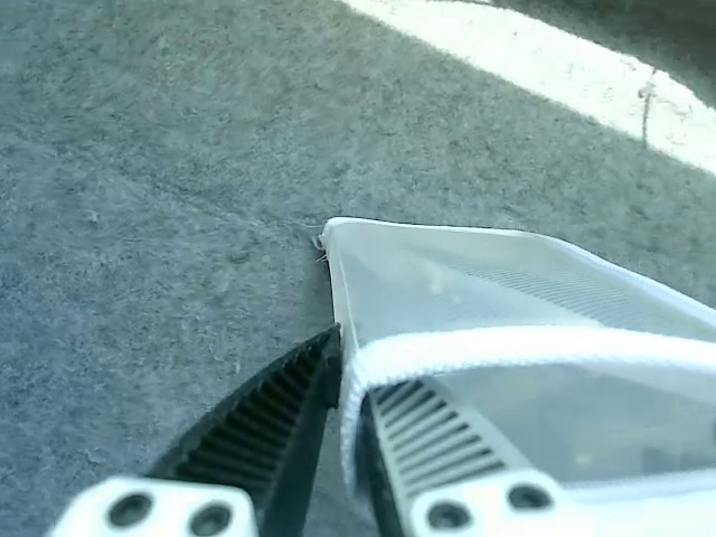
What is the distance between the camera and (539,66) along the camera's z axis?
0.323 metres

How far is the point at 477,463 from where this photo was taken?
3.37 inches

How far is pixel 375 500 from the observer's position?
0.098 metres

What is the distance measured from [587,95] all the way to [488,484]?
312mm

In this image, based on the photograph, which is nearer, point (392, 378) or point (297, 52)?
point (392, 378)

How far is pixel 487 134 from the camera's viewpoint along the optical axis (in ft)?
1.032

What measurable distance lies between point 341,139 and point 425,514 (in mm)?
262

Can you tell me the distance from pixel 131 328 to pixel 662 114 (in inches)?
13.84

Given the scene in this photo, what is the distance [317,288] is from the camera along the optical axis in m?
0.295

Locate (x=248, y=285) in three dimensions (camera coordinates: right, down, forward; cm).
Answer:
(-6.3, 1.0, 29.2)

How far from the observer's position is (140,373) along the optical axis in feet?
0.924

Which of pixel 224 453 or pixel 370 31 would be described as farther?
pixel 370 31

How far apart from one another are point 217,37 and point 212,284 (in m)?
0.152

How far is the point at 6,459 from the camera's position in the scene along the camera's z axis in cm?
27.1

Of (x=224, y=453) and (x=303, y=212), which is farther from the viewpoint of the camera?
(x=303, y=212)

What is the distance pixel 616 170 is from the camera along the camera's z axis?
31.8cm

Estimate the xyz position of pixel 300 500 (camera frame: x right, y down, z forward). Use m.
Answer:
(-0.012, 0.046, 0.101)
